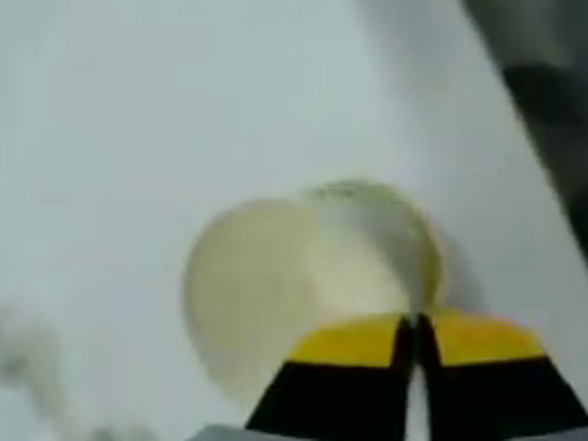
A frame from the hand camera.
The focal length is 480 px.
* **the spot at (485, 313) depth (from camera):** 9.6 in
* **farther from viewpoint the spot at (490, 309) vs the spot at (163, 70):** The spot at (163, 70)
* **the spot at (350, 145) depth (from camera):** 10.9 in
